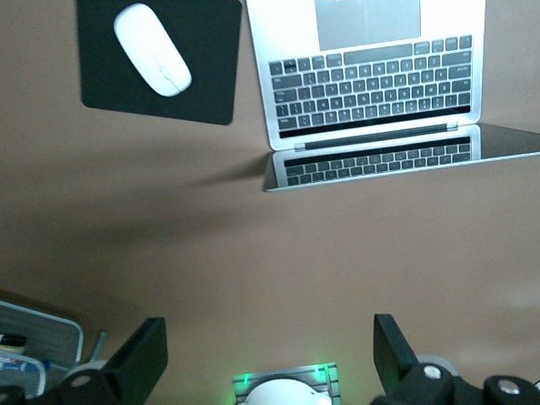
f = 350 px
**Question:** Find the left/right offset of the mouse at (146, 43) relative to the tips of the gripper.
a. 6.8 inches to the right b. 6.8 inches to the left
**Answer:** b

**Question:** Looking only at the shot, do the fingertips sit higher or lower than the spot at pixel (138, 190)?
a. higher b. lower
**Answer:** b

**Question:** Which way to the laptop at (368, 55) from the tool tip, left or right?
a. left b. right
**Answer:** b

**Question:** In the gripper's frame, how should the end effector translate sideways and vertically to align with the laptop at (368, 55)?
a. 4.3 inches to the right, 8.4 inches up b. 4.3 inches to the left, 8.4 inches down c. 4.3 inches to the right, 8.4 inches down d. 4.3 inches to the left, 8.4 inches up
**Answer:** a

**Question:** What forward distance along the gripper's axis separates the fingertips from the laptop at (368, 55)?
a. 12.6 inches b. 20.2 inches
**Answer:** a

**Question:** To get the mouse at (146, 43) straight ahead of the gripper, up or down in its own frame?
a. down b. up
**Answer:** b

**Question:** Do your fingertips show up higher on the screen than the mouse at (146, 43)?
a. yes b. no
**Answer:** b

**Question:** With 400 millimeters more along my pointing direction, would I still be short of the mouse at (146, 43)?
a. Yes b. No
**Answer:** b

